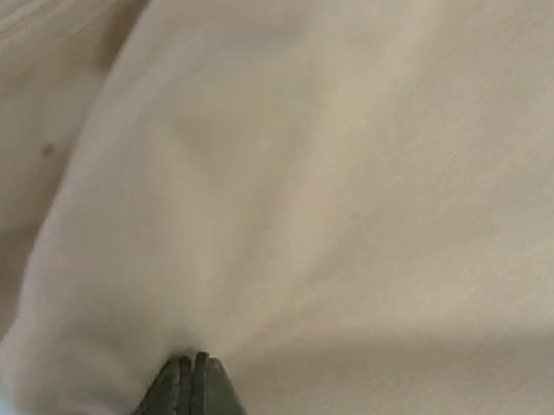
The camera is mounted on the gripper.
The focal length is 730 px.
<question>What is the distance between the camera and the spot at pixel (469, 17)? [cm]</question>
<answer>Roughly 15.6 cm from the viewpoint.</answer>
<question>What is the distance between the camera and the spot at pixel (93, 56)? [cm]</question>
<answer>Roughly 16.3 cm from the viewpoint.</answer>
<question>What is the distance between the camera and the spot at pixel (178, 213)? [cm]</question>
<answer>Roughly 13.9 cm from the viewpoint.</answer>
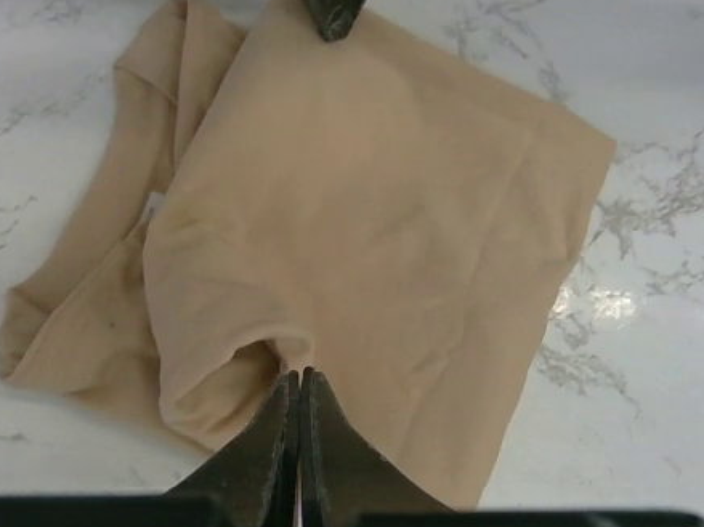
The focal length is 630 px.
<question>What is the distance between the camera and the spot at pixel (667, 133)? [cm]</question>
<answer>Roughly 39.0 cm from the viewpoint.</answer>
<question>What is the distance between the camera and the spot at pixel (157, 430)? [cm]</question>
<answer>Roughly 29.5 cm from the viewpoint.</answer>
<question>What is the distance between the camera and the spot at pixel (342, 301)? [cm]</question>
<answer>Roughly 31.7 cm from the viewpoint.</answer>
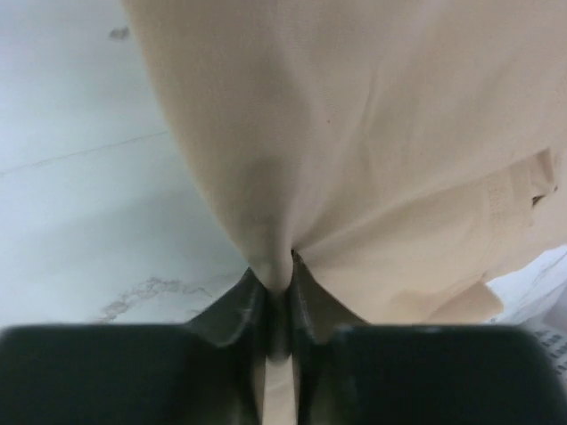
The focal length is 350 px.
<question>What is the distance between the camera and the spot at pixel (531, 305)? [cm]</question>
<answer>Roughly 43.3 cm from the viewpoint.</answer>
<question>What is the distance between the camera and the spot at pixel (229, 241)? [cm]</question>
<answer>Roughly 13.7 cm from the viewpoint.</answer>
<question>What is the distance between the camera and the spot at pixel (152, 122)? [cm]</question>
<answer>Roughly 9.8 cm from the viewpoint.</answer>
